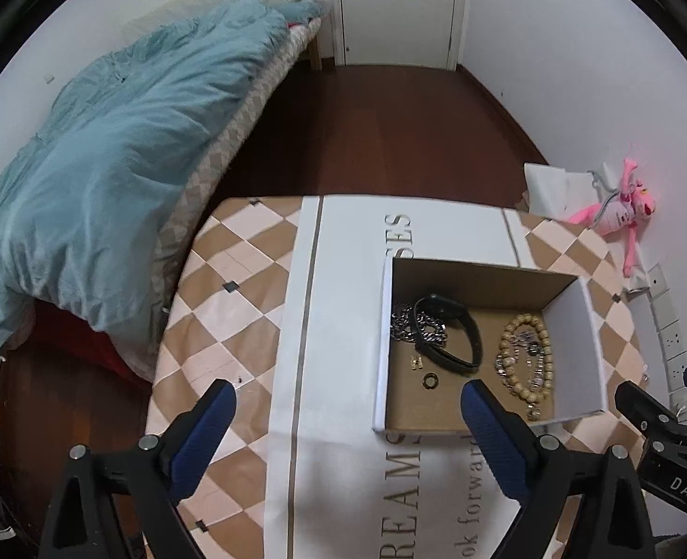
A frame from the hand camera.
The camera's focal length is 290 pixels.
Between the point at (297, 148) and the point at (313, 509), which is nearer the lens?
Going with the point at (313, 509).
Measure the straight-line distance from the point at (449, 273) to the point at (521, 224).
Best guess: 7.3 in.
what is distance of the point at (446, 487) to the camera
Estimated at 7.0 in.
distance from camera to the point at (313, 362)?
9.5 in, roughly.
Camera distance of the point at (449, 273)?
That's 8.5 in.
